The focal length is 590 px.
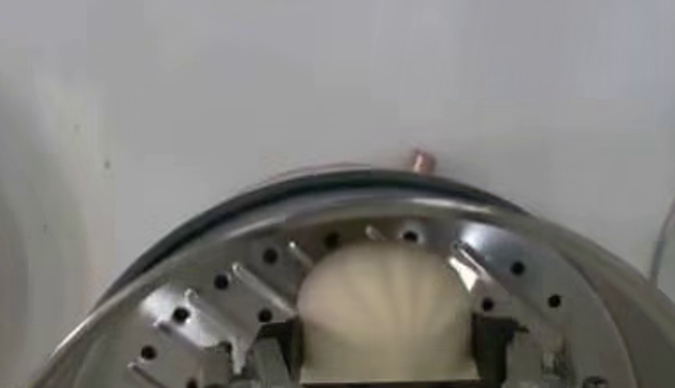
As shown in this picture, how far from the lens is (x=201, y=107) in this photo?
0.396 m

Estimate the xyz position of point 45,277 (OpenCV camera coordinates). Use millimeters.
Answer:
(-191, 55, 397)

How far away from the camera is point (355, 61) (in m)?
0.401

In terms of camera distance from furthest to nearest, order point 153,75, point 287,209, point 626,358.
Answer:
point 153,75, point 626,358, point 287,209

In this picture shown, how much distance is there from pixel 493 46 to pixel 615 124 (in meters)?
0.110

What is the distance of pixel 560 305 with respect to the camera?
0.273 metres

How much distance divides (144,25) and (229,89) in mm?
66

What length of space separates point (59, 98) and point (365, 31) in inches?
7.99

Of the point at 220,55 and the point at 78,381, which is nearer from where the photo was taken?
the point at 78,381

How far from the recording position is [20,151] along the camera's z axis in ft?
1.270

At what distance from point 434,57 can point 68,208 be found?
0.868 feet

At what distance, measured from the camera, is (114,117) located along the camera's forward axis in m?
0.391

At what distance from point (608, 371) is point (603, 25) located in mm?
256

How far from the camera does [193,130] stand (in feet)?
1.302

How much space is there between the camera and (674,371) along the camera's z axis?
0.756 feet

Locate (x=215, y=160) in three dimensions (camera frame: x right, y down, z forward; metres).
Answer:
(-0.081, -0.022, 0.400)

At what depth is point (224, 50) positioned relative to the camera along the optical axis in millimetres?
393

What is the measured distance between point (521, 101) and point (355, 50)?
12.5 cm

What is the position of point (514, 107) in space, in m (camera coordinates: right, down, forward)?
(0.127, -0.062, 0.414)

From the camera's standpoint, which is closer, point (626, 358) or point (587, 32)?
point (626, 358)

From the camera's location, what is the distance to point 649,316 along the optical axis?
204mm

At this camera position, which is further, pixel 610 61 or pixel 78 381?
pixel 610 61

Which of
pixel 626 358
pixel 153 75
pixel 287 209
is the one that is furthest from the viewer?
pixel 153 75
